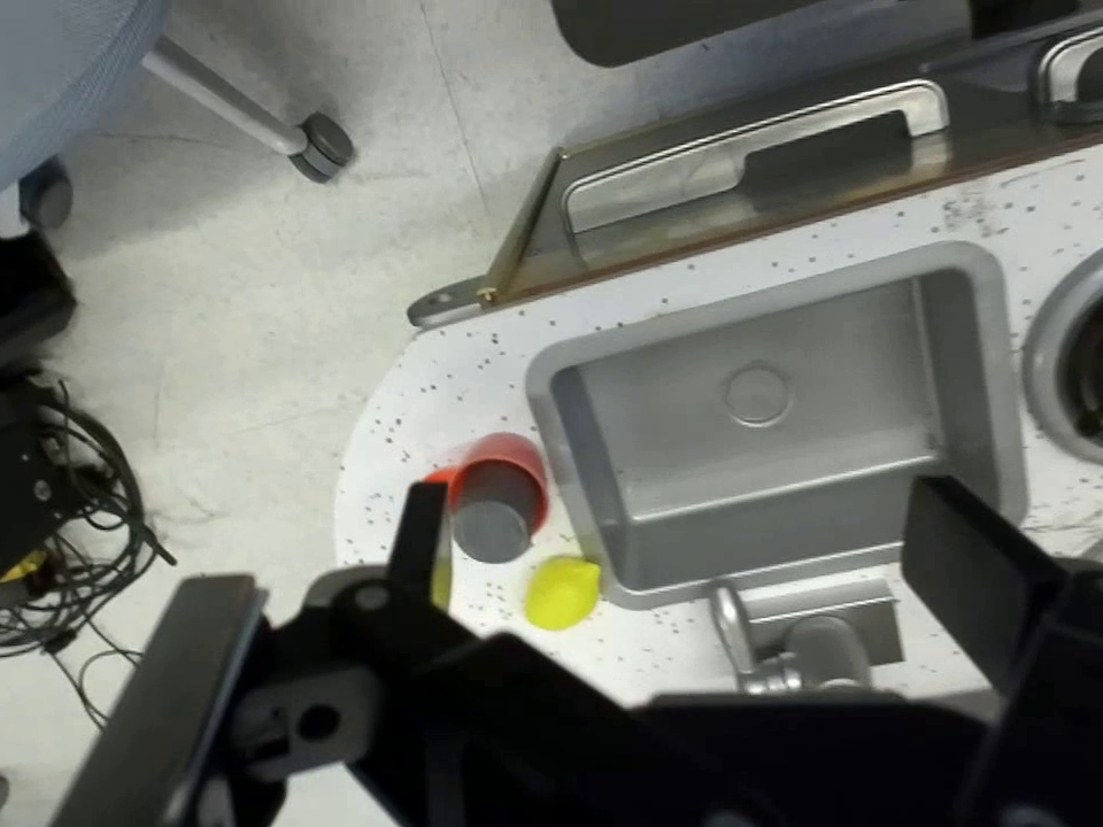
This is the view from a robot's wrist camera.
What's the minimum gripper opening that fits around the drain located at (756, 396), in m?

That'd be about 0.041m.

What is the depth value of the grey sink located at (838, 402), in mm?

Maybe 523mm.

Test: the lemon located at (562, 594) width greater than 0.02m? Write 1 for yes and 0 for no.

1

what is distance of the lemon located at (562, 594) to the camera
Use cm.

Maybe 50.2cm.

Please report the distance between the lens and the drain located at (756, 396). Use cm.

About 53.0cm from the camera.

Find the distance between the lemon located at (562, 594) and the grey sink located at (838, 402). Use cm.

Around 20.7cm, point to point.

